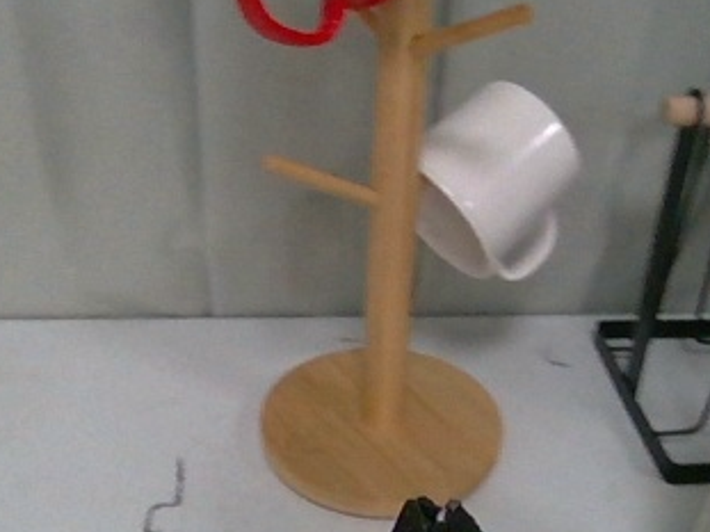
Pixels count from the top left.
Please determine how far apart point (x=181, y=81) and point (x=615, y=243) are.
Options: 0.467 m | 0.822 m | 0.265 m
0.265 m
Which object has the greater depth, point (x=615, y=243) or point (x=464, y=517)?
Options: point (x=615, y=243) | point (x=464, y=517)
point (x=615, y=243)
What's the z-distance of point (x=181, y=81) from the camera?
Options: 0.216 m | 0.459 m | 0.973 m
0.459 m
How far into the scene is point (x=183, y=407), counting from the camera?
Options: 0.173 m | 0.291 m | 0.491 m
0.491 m
